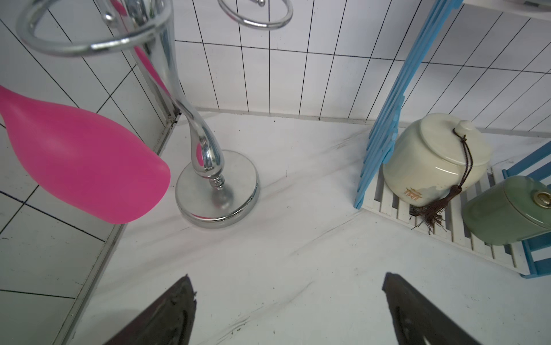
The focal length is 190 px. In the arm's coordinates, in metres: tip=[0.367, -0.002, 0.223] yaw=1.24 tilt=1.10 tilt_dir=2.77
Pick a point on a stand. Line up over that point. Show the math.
Stand: pixel (238, 185)
Going straight down, the gripper lands at: (269, 308)
Offset right in the picture ≈ -0.063 m
Offset up in the picture ≈ 0.169 m
Picture right, in the arm's axes = (cos(yaw), sin(yaw)) = (cos(1.24), sin(1.24)) = (0.325, 0.946)
Picture up, in the arm's axes = (-sin(yaw), cos(yaw)) = (-0.946, 0.325)
Move = offset right × picture right + offset up × picture up = -0.063 × (0.325, 0.946) + 0.169 × (-0.946, 0.325) = (-0.180, -0.005) m
New position = tip + move = (0.367, -0.002) + (-0.180, -0.005) = (0.187, -0.007) m
Distance to move = √((-0.180)² + (-0.005)²) = 0.180 m
Lined up before moving (within 0.02 m)? 0.180 ≥ 0.02, so no
